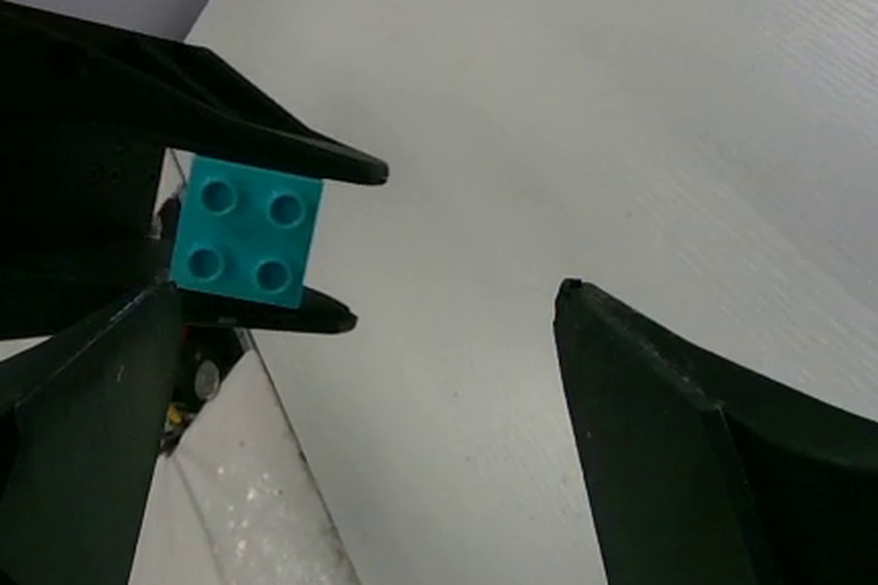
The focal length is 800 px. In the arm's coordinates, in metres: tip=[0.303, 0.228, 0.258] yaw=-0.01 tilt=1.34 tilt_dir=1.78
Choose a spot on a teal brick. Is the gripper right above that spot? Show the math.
Teal brick: at (248, 236)
Spot straight below the gripper: (815, 415)
Offset right in the image ≈ -0.043 m
Offset up in the image ≈ 0.024 m
Image right, in the arm's axes = (cos(yaw), sin(yaw)) = (cos(-0.01), sin(-0.01)) = (1.000, -0.010)
Image up, in the arm's axes = (-sin(yaw), cos(yaw)) = (0.010, 1.000)
Move = offset right × image right + offset up × image up = -0.043 × (1.000, -0.010) + 0.024 × (0.010, 1.000) = (-0.043, 0.024) m
Goal = tip + move = (0.303, 0.228) + (-0.043, 0.024) = (0.260, 0.252) m
Length of the move = √((-0.043)² + 0.024²) = 0.049 m
Lined up (within 0.02 m)? 0.049 ≥ 0.02, so no
